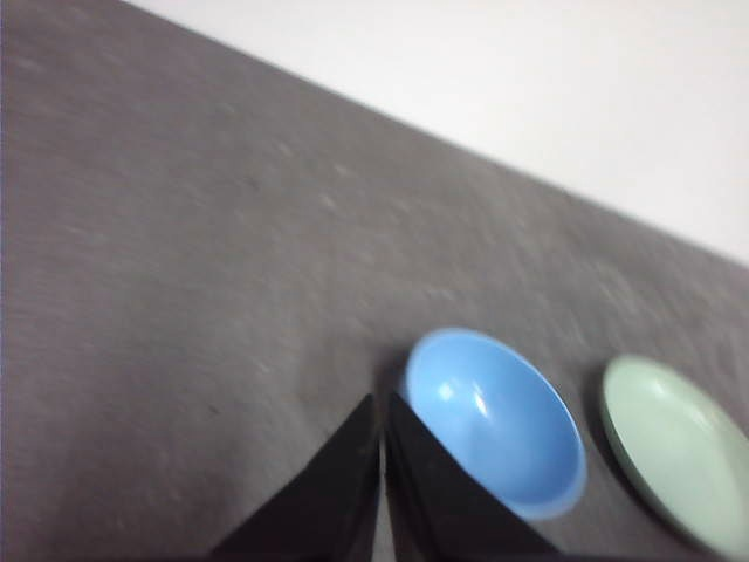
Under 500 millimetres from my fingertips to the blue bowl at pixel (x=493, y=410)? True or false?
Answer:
true
